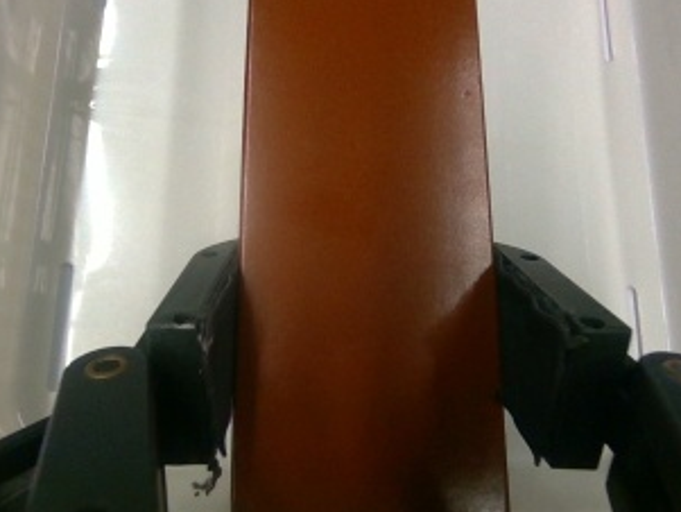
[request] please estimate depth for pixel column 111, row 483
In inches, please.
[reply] Approximately 1.8 inches.
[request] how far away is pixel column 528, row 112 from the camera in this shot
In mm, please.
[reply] Somewhere near 170 millimeters.
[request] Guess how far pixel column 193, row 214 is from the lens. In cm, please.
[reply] Depth: 14.3 centimeters.
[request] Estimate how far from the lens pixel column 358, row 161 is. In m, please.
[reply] Estimated at 0.084 meters.
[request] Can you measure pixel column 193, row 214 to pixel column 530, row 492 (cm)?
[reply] About 12.9 centimeters apart.
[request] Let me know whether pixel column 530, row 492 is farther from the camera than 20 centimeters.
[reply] Nope.
